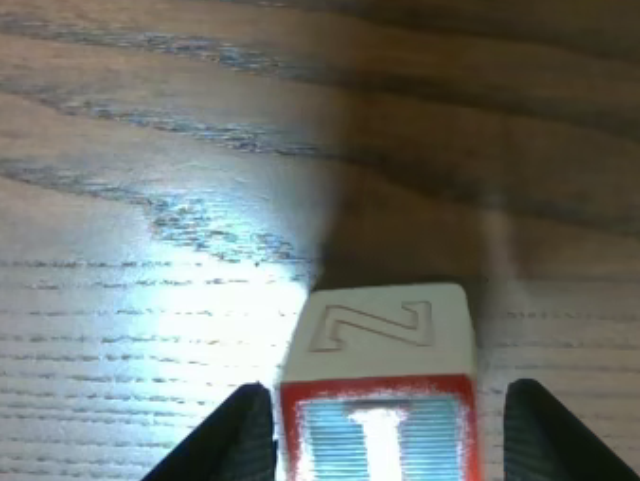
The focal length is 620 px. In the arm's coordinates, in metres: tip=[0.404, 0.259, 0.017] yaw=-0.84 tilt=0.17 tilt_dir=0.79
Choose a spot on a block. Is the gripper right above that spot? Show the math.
Block: pixel (383, 470)
Where the gripper would land: (379, 429)
Error right in the picture: about 0.001 m
Error up in the picture: about -0.001 m
Picture right, in the arm's axes = (cos(yaw), sin(yaw)) = (cos(-0.84), sin(-0.84)) = (0.667, -0.745)
Picture up, in the arm's axes = (-sin(yaw), cos(yaw)) = (0.745, 0.667)
Move = error right * picture right + error up * picture up = 0.001 * (0.667, -0.745) + (-0.001) * (0.745, 0.667) = (0.000, -0.001) m
Goal = tip + move = (0.404, 0.259) + (0.000, -0.001) = (0.404, 0.258) m
Length of the move = sqrt(0.000^2 + (-0.001)^2) = 0.001 m
Lined up (within 0.02 m)? 0.001 < 0.02, so yes
